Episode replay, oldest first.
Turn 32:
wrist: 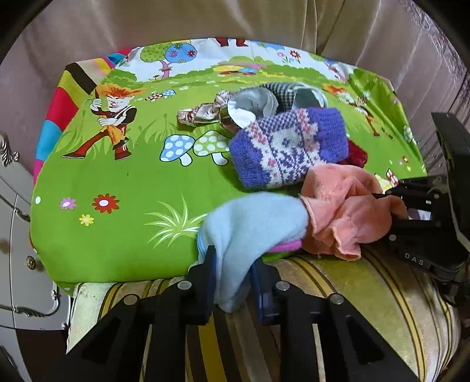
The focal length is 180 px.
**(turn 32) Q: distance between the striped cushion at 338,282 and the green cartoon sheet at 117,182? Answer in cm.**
approximately 25.4 cm

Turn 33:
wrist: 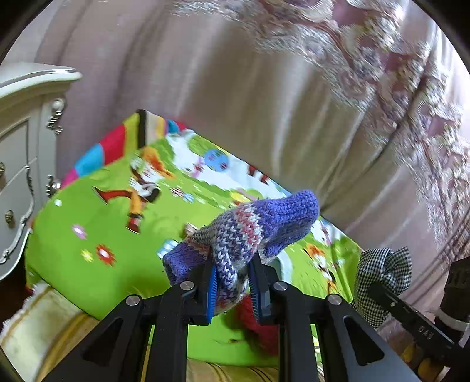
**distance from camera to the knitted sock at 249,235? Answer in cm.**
approximately 10.0 cm

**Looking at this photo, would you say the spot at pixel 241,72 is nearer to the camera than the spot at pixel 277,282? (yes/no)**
no

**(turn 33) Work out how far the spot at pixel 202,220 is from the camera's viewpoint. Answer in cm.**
approximately 40.7 cm

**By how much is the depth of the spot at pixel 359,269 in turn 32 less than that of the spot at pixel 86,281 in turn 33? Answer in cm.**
4.1 cm

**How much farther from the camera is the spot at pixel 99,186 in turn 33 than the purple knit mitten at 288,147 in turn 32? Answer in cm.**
8.5 cm

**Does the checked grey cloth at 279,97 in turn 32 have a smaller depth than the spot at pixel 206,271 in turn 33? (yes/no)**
no

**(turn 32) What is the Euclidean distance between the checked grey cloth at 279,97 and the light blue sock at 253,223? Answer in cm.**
approximately 14.3 cm

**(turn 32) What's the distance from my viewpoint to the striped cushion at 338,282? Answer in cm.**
approximately 11.2 cm

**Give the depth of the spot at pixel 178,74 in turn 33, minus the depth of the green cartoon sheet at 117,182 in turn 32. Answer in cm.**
25.5 cm

